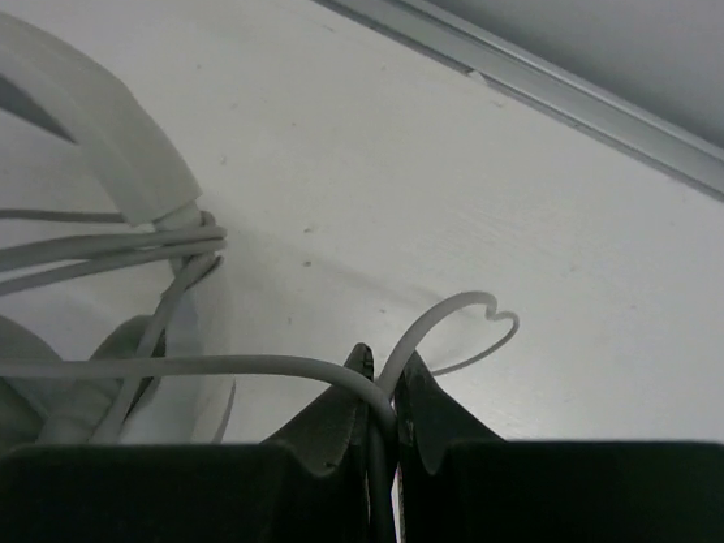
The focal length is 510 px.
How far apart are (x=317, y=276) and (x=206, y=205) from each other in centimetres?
10.4

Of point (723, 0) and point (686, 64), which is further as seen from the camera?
point (686, 64)

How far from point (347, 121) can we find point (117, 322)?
23.9 centimetres

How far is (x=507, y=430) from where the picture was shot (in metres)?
0.400

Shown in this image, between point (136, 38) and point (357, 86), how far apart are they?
0.184 m

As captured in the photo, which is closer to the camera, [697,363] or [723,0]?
[723,0]

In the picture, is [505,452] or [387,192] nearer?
[505,452]

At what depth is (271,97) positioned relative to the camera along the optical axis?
42.5 centimetres

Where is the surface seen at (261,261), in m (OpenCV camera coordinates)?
(-0.079, -0.008, 0.408)

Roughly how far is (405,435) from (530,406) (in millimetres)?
352

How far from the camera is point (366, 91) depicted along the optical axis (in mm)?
430

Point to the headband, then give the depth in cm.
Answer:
[98,129], 14.3 cm

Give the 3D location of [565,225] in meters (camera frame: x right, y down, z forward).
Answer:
(0.172, -0.039, 0.424)

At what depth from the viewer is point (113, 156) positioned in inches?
5.73

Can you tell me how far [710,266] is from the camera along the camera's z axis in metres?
0.426

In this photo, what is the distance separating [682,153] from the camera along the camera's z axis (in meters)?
0.456

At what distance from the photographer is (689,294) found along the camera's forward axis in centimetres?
42.2

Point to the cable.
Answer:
[228, 366]

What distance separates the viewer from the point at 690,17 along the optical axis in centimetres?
37.1
